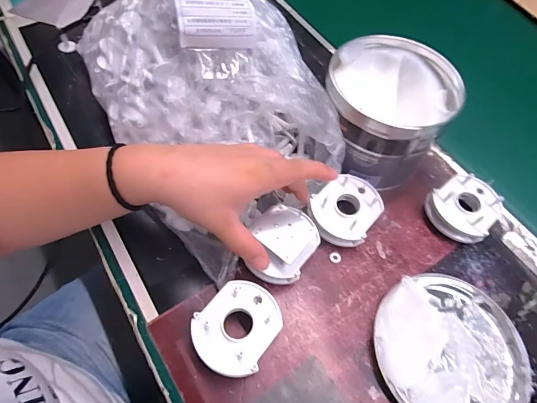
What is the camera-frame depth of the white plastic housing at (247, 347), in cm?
29.0
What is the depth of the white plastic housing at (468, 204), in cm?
36.2
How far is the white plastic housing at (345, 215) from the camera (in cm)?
35.1
